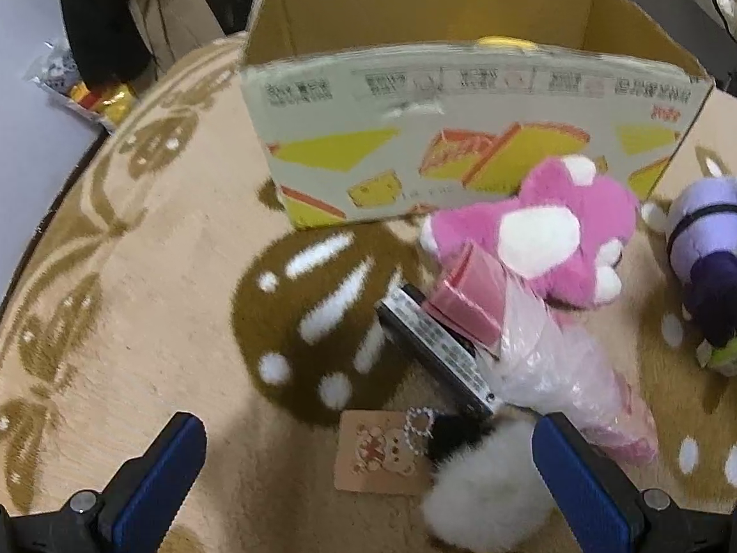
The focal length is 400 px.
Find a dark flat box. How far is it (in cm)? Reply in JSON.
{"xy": [439, 347], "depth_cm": 14.8}
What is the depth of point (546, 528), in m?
0.151
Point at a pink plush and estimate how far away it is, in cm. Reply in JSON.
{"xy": [548, 231], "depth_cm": 17.1}
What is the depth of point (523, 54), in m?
0.126
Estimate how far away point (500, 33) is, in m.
0.240
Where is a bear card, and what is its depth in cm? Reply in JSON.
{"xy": [382, 451], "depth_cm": 17.7}
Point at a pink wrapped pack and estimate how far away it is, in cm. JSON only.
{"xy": [567, 371], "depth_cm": 13.6}
